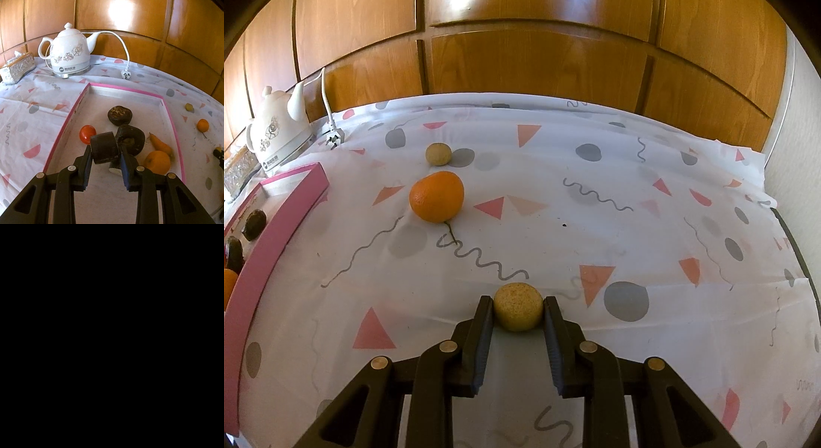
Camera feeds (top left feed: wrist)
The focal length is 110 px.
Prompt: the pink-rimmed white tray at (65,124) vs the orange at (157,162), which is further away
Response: the pink-rimmed white tray

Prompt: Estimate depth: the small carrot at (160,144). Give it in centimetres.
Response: 15.8 centimetres

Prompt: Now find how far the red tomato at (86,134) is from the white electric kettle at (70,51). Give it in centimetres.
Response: 26.7 centimetres

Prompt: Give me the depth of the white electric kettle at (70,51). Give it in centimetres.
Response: 27.0 centimetres

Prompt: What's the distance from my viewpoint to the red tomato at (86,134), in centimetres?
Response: 14.5 centimetres

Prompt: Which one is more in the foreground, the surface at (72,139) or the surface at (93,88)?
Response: the surface at (72,139)

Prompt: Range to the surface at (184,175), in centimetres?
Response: 10.5 centimetres

